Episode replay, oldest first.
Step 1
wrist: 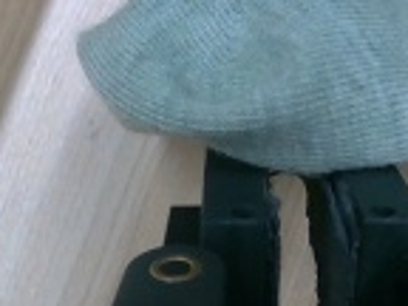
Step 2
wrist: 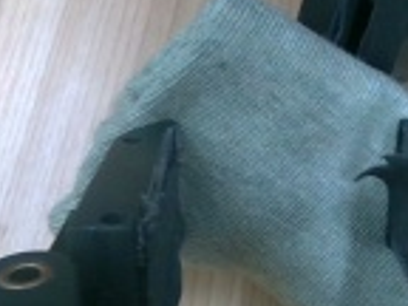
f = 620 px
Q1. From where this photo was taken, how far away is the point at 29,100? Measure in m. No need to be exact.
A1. 0.15

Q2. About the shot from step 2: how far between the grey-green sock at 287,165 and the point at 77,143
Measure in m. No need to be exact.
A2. 0.07

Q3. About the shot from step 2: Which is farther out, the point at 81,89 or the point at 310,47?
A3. point at 81,89

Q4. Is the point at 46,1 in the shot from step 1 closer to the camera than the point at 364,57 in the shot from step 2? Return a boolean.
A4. False

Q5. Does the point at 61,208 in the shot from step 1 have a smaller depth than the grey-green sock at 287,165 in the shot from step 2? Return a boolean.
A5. False

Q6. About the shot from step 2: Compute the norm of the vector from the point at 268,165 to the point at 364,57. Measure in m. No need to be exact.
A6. 0.04

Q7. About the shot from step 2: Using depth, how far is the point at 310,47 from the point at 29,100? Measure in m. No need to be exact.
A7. 0.09

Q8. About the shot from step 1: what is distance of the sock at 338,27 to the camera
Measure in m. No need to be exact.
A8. 0.10

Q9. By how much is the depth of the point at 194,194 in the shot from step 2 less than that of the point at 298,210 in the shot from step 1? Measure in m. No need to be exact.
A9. 0.03

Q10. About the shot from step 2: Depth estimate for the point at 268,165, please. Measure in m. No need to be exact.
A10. 0.09

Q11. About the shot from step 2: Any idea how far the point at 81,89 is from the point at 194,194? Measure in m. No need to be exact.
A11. 0.07

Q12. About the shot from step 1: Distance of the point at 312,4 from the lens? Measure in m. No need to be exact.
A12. 0.10

